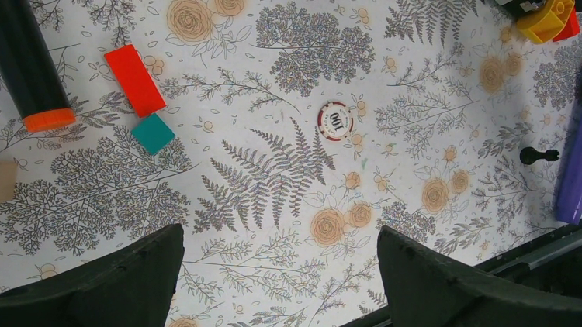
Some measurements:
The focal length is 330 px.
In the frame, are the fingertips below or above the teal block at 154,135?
In the frame, the fingertips are below the teal block at 154,135.
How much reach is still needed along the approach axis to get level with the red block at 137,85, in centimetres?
Depth-wise, along the approach, the red block at 137,85 lies in front of the fingers by 15.4 centimetres.
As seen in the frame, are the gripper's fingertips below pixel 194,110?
Yes.
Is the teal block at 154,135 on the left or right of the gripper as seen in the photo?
In this image, the teal block at 154,135 sits on the gripper's left.
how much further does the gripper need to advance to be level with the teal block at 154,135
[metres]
The gripper's remaining advance to be level with the teal block at 154,135 is 0.124 metres.
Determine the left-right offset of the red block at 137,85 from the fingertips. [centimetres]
The off-center distance of the red block at 137,85 from the gripper centerline is 11.5 centimetres left.
